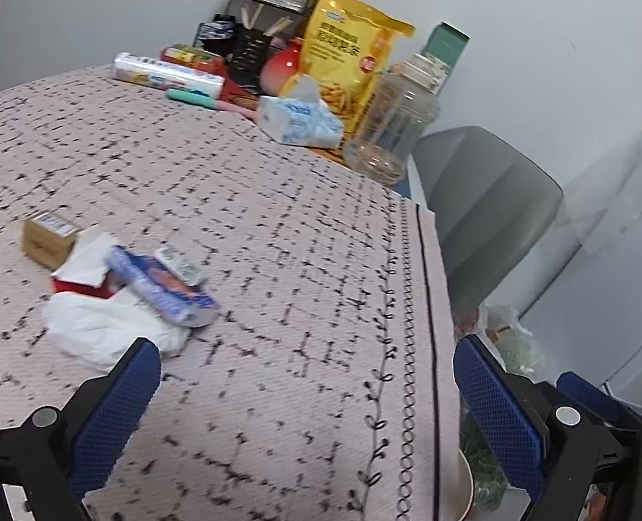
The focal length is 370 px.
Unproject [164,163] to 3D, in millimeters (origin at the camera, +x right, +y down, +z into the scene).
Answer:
(-180, -110, 390)

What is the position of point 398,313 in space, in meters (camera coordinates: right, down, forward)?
(0.079, 0.054, 0.369)

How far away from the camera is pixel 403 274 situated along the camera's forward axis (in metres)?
0.43

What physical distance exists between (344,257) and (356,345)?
0.400ft

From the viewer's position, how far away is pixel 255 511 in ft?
0.56

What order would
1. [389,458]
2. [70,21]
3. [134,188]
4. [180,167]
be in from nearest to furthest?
[389,458] < [134,188] < [180,167] < [70,21]

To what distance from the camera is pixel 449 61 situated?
0.82m

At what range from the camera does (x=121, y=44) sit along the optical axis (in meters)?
0.97

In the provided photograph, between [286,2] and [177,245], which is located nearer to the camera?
[177,245]

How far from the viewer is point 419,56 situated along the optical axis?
1.742ft

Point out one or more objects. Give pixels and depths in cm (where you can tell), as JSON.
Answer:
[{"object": "pink patterned tablecloth", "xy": [281, 271], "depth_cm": 34.1}, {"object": "clear plastic jar", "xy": [392, 126]}, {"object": "small brown cardboard box", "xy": [47, 237], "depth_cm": 20.5}]

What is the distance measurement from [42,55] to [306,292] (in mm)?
1552

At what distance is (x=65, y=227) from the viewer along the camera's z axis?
221mm

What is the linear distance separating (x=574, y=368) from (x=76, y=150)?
4.240 feet

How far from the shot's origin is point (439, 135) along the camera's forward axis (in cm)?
95.6

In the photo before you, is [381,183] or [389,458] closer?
[389,458]

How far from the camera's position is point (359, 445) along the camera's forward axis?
0.23 m

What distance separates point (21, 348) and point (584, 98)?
1317mm
